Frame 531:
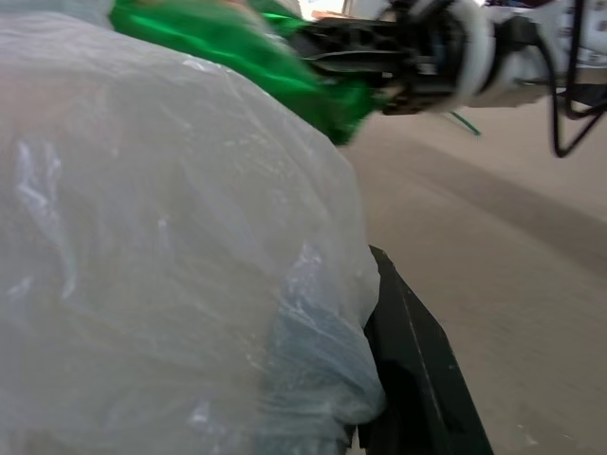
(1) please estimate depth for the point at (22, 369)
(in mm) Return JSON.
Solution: {"value_mm": 54}
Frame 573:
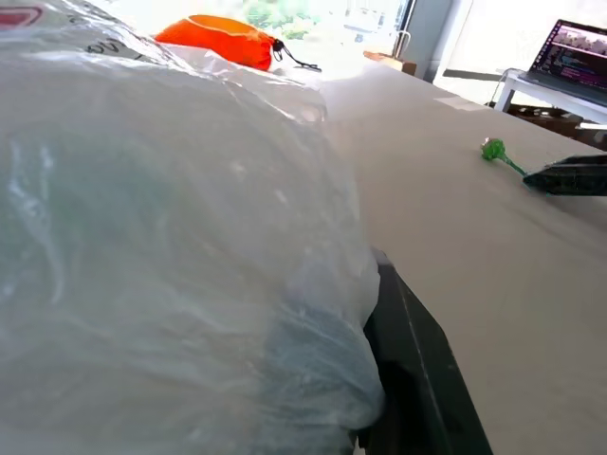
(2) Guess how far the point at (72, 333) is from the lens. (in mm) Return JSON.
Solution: {"value_mm": 58}
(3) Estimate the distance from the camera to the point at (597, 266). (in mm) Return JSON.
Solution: {"value_mm": 253}
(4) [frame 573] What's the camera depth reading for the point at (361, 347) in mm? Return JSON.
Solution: {"value_mm": 61}
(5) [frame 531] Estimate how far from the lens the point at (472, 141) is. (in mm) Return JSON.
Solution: {"value_mm": 342}
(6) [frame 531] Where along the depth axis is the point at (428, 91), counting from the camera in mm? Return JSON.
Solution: {"value_mm": 208}
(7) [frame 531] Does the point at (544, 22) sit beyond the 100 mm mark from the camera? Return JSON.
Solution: {"value": true}
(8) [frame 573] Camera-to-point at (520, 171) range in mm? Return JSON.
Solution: {"value_mm": 374}
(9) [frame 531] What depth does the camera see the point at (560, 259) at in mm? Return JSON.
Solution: {"value_mm": 216}
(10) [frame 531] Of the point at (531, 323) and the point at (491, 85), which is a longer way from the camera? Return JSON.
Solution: {"value": "point at (491, 85)"}
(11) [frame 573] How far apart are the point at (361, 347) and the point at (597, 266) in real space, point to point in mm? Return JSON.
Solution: {"value_mm": 273}
